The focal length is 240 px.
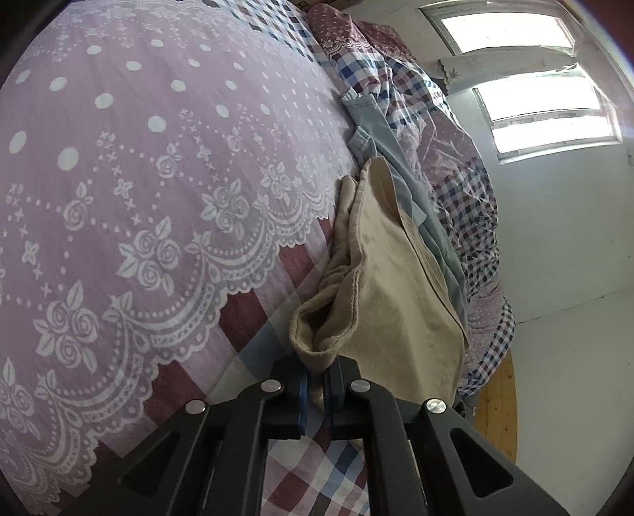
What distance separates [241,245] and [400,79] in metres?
0.827

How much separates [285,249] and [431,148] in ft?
2.362

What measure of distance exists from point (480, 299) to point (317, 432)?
108.6cm

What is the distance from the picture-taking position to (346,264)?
0.162 m

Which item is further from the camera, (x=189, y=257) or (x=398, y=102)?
(x=398, y=102)

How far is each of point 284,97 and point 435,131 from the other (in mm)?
657

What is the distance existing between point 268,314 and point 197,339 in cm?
4.0

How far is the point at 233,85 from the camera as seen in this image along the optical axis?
11.2cm

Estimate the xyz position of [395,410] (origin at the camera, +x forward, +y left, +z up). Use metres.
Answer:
(0.066, -0.027, -0.043)

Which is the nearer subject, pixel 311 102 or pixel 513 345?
pixel 311 102

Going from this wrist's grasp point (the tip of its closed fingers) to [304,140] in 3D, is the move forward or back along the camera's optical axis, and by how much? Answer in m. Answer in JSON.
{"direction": "forward", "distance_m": 0.058}

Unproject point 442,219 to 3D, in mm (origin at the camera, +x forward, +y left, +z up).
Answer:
(640, -388, 167)

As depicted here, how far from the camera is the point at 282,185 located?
13.5cm

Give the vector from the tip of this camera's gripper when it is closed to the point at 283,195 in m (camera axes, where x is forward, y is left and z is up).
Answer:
(0.004, 0.016, 0.081)

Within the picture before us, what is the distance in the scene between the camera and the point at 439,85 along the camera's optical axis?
2.363ft

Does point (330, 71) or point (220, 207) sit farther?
point (330, 71)

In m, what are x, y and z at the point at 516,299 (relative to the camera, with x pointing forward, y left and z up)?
(1.254, -1.420, -0.168)

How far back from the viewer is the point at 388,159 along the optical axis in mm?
424

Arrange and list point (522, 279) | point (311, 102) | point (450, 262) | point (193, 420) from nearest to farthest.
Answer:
1. point (193, 420)
2. point (311, 102)
3. point (450, 262)
4. point (522, 279)

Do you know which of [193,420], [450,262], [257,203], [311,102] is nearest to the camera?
[193,420]

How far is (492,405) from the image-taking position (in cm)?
96.2

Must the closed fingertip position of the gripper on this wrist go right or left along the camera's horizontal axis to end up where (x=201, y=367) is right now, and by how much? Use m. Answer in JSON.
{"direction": "left", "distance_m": 0.043}

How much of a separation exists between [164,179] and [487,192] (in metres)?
1.051

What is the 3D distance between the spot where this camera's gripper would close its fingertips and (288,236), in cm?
5.8

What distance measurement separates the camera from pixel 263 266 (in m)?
0.117

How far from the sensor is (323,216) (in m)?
0.171

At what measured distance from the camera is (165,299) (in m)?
0.077
